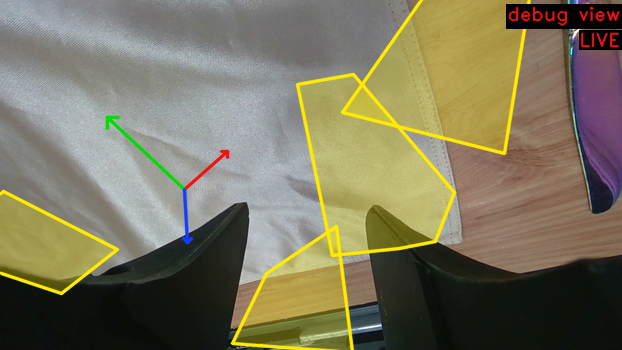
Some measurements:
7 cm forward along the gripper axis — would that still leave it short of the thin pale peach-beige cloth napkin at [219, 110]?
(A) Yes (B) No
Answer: (B) No
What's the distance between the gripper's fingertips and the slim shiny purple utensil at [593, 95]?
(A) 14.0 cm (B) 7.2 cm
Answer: (A) 14.0 cm
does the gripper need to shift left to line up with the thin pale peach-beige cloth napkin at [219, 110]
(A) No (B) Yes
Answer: (B) Yes
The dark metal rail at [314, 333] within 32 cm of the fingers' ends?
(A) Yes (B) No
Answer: (A) Yes
